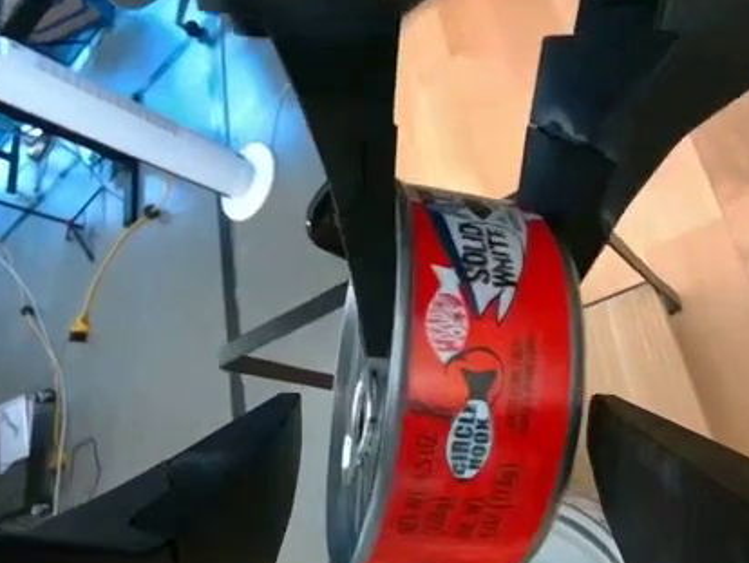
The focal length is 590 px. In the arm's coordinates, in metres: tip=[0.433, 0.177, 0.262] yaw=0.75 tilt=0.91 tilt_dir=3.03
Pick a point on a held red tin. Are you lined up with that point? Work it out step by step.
Held red tin: at (456, 408)
Going straight down, the gripper lands at: (451, 414)
Error right in the picture: about 0.007 m
Error up in the picture: about 0.000 m
Picture right, in the arm's axes = (cos(yaw), sin(yaw)) = (cos(0.75), sin(0.75)) = (0.732, 0.682)
Picture up, in the arm's axes = (-sin(yaw), cos(yaw)) = (-0.682, 0.732)
Move = error right * picture right + error up * picture up = 0.007 * (0.732, 0.682) + 0.000 * (-0.682, 0.732) = (0.005, 0.005) m
Target = tip + move = (0.433, 0.177) + (0.005, 0.005) = (0.438, 0.182) m
Length of the move = sqrt(0.005^2 + 0.005^2) = 0.007 m
Lined up (within 0.02 m)? 0.007 < 0.02, so yes
